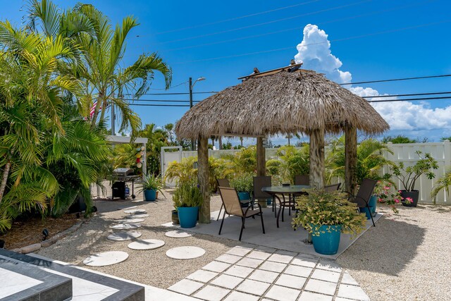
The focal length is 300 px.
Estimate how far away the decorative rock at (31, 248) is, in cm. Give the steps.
Edge pixels: (20, 251), (41, 245)
Physical size ≈ 35.6 cm
Size in pixels = √((41 − 20)² + (251 − 245)²) = 22 px
Depth = focal length × physical size / size in pixels = 300 × 35.6 / 22 = 485.5 cm
